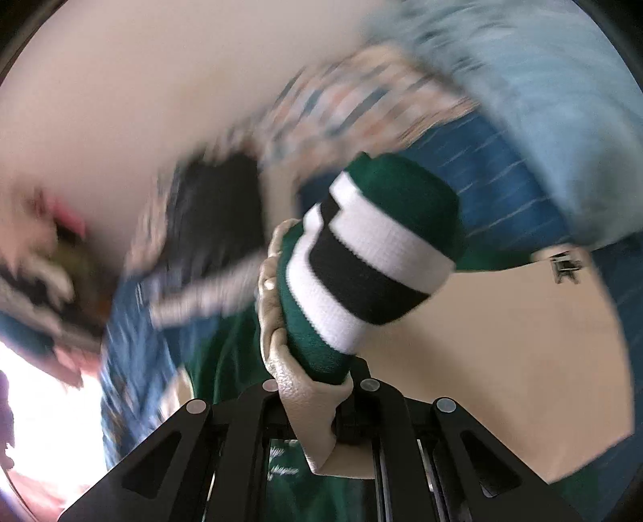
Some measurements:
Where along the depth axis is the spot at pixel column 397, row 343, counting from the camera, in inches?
7 in
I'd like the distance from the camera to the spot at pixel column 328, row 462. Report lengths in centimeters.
7 cm
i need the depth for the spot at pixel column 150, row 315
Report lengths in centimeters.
32 cm
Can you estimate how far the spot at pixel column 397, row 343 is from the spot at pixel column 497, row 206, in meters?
0.15 m
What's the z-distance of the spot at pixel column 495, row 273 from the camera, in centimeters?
16 cm
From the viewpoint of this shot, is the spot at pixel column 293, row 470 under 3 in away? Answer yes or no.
No
